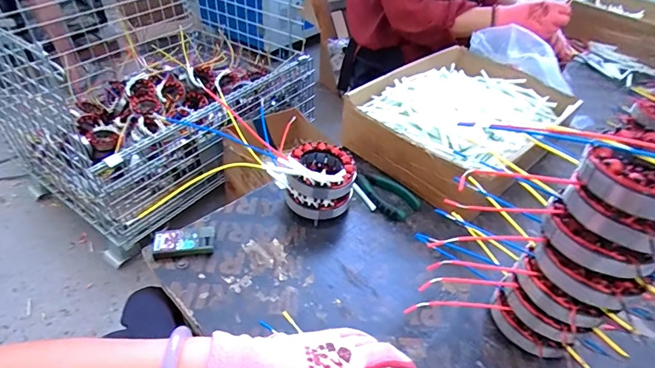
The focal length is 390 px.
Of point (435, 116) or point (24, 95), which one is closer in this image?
point (435, 116)

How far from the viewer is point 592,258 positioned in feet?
0.999

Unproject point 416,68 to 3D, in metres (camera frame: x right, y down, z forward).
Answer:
(0.151, -0.196, 0.672)

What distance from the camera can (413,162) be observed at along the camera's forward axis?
1.720 feet

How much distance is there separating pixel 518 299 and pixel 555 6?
2.197ft

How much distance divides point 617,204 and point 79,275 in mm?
1230

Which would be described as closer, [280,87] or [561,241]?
[561,241]

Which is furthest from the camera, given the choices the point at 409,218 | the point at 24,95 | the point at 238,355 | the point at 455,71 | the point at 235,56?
the point at 235,56

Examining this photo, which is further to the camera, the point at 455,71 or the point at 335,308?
the point at 455,71

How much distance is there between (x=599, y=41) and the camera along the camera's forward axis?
0.992 m

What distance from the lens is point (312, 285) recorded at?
43.8 cm

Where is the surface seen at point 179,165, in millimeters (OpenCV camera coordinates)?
(-398, -50, 1062)

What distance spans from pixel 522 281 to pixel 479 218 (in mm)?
159

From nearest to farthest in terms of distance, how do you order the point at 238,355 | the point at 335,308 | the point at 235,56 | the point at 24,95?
the point at 238,355, the point at 335,308, the point at 24,95, the point at 235,56

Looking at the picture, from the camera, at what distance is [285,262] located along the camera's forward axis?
457mm

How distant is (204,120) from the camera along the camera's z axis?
105.9cm

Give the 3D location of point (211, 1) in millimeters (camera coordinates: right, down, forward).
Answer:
(-414, -651, 1410)

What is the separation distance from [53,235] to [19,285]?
0.548 ft

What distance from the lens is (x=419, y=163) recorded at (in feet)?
1.697

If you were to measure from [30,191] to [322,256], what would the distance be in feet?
4.193

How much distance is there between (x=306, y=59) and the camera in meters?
1.278

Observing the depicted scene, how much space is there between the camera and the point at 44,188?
124.7 cm

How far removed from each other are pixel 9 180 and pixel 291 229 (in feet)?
4.473
